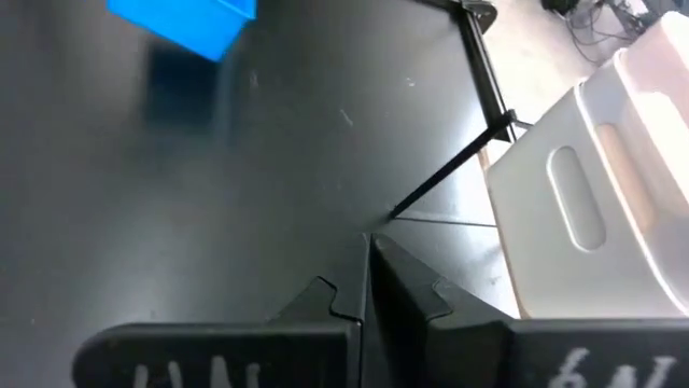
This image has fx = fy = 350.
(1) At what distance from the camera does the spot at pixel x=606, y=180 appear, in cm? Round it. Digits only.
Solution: 17
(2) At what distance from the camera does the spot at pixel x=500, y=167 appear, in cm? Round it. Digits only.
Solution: 24
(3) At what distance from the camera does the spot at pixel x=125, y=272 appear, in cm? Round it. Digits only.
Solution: 28
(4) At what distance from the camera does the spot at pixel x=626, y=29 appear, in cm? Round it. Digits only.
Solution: 278
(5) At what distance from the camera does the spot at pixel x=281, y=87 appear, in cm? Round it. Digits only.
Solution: 42
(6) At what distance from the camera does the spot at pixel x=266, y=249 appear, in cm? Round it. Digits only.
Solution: 33
